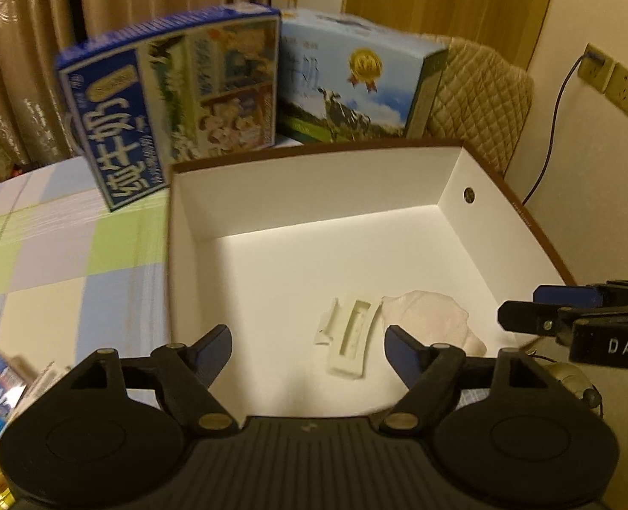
Q: Can you tell me which is farther away, the surface at <451, 284> or the surface at <449, 386>?
A: surface at <451, 284>
Q: The surface at <491, 128> — depth (inches)? Digits only.
A: 23.8
Q: depth from camera for the box at pixel <308, 187>
I need it in inches. Digits only.
A: 13.4
Q: what is distance of the surface at <536, 169> to the camera
I need it in inches. Digits only.
A: 24.8
Q: Judging from the image, how far is the surface at <491, 128> from the surface at <183, 178> (inches)? Digits only.
A: 25.8
Q: Tell me which of the surface at <183, 178> and the surface at <327, 282> is more distant from the lens.
A: surface at <327, 282>
Q: How far away does the surface at <356, 92> sit from the point where this was shot (inches)? Digits only.
A: 15.1
